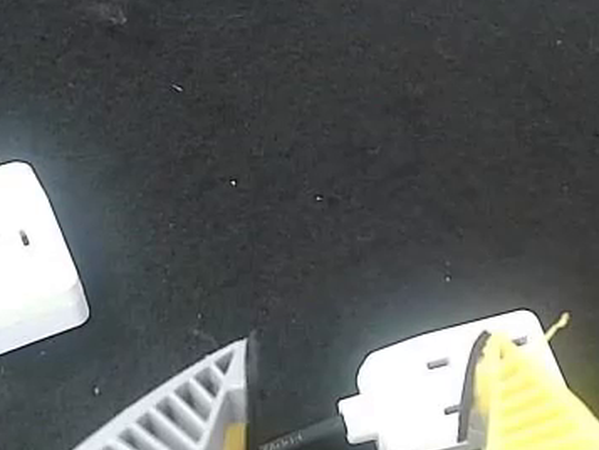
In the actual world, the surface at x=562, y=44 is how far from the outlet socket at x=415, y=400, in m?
About 0.176 metres, straight-line.
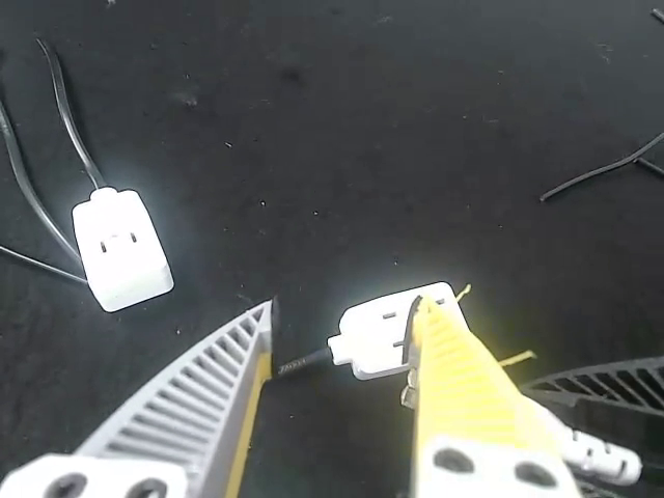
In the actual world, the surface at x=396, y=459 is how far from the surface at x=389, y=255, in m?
About 0.093 metres, straight-line.
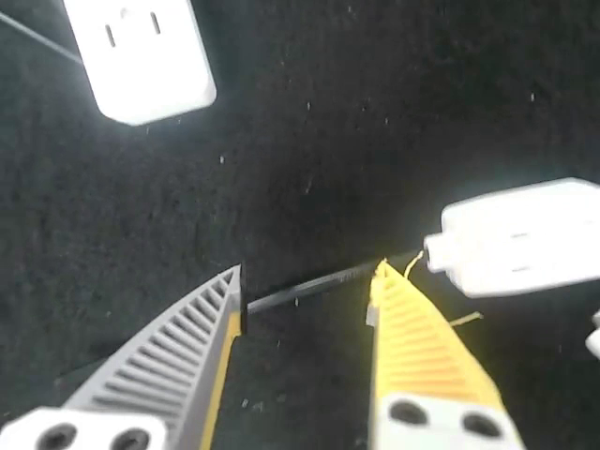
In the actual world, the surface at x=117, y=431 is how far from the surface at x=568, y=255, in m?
About 0.127 metres, straight-line.
